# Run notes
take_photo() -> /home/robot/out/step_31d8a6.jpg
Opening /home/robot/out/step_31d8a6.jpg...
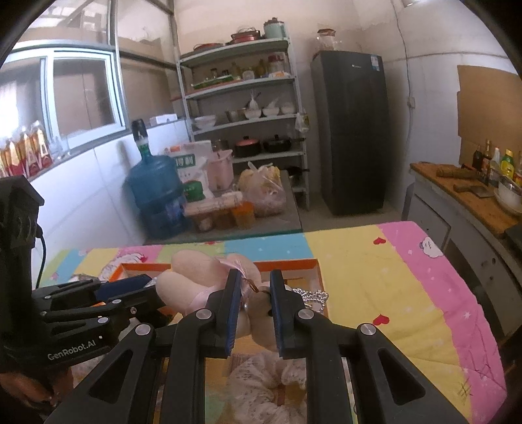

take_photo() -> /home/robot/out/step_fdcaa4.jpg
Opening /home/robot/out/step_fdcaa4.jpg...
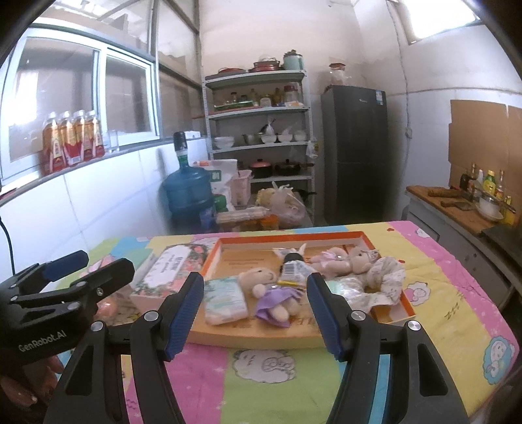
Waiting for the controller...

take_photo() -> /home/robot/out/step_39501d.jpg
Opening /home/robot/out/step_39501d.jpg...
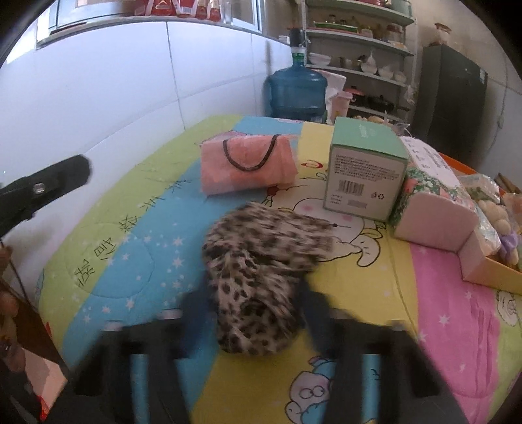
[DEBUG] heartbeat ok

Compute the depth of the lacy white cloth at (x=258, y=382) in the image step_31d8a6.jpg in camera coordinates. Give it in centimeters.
The camera depth at the lacy white cloth at (x=258, y=382) in the image step_31d8a6.jpg is 12 cm.
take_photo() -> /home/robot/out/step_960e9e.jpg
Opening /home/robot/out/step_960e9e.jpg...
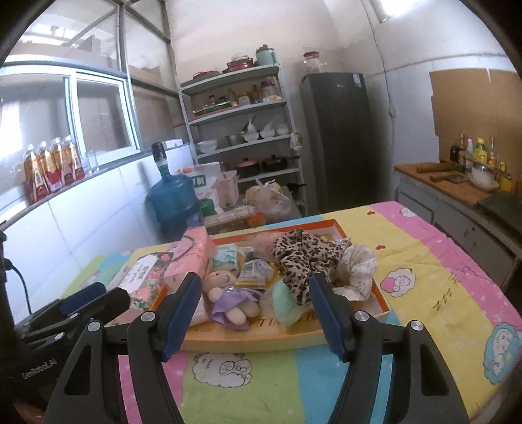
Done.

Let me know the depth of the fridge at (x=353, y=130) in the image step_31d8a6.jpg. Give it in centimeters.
The fridge at (x=353, y=130) in the image step_31d8a6.jpg has a depth from the camera of 135 cm.
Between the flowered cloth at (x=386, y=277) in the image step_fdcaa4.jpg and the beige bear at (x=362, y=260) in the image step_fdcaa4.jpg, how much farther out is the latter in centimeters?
Relative to the camera, the beige bear at (x=362, y=260) in the image step_fdcaa4.jpg is deeper than the flowered cloth at (x=386, y=277) in the image step_fdcaa4.jpg by 5 cm.
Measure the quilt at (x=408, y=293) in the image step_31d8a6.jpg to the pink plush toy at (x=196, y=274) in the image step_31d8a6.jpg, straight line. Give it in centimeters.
The quilt at (x=408, y=293) in the image step_31d8a6.jpg and the pink plush toy at (x=196, y=274) in the image step_31d8a6.jpg sit about 23 cm from each other.
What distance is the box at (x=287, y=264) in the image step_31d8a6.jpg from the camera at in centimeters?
The camera's distance to the box at (x=287, y=264) in the image step_31d8a6.jpg comes out to 23 cm.
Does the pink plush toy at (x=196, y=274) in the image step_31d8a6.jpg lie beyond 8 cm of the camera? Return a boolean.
True
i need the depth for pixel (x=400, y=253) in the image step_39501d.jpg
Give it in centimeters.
The estimated depth of pixel (x=400, y=253) in the image step_39501d.jpg from the camera is 14 cm.
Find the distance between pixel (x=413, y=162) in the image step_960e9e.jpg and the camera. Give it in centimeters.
The camera sees pixel (x=413, y=162) in the image step_960e9e.jpg at a depth of 126 cm.
